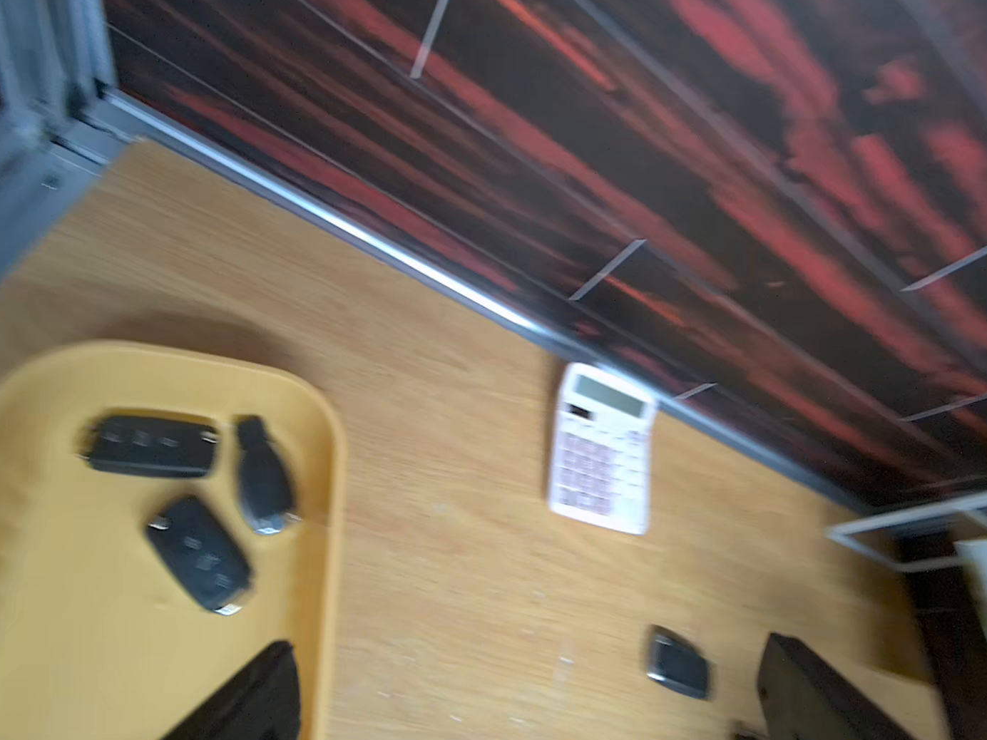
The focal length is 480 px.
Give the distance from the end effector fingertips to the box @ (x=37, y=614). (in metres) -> 0.309
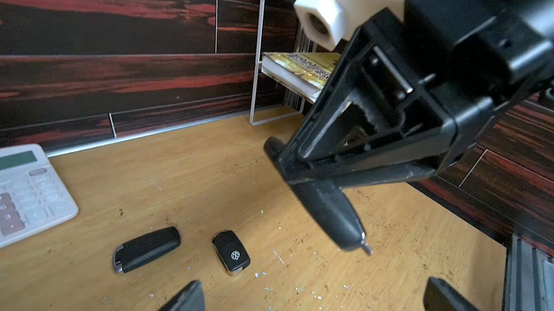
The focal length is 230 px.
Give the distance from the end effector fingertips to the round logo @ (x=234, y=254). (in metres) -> 0.270
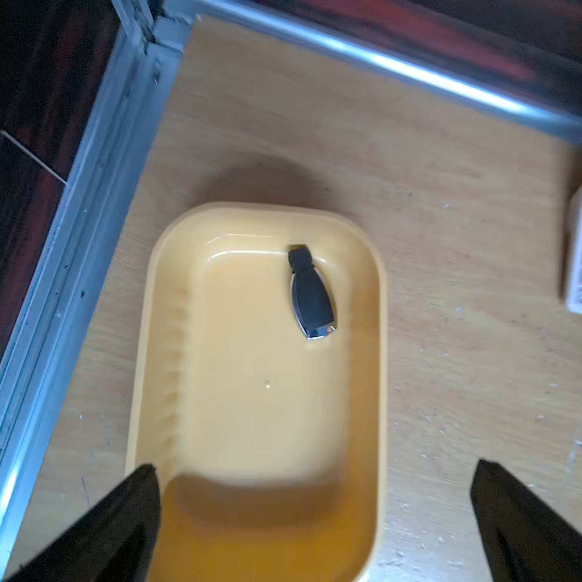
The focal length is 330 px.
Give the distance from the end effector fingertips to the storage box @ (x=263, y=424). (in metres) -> 0.191
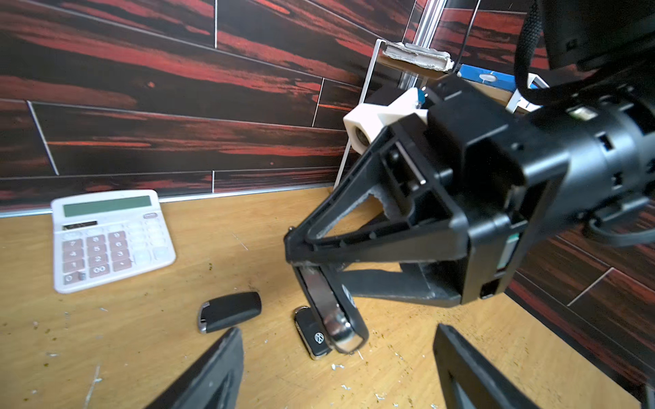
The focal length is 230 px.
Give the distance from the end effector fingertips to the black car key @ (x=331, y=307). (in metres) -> 0.011
